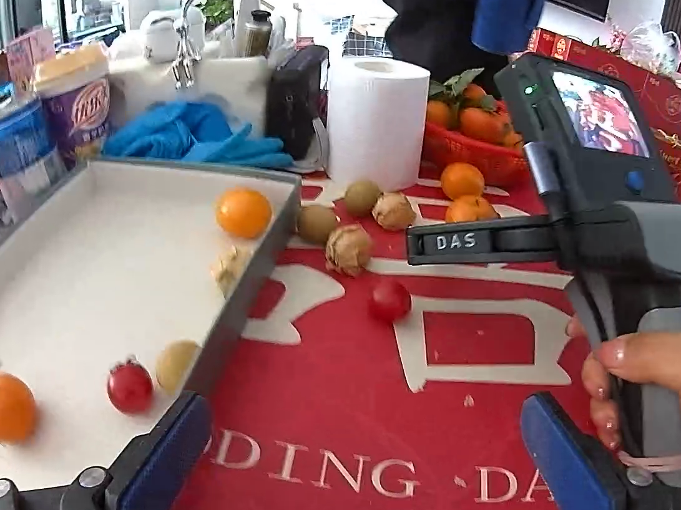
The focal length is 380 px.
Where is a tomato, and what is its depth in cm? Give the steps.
Location: (389, 300)
Edges: (371, 293), (410, 310)
Size in the image = sqrt((410 - 371)^2 + (310 - 293)^2) = 43 px
True size: about 2.3 cm
Distance = focal length * true size / size in the image = 380 * 2.3 / 43 = 20.3 cm
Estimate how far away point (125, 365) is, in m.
0.146
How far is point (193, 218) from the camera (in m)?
0.258
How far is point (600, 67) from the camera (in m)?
1.095
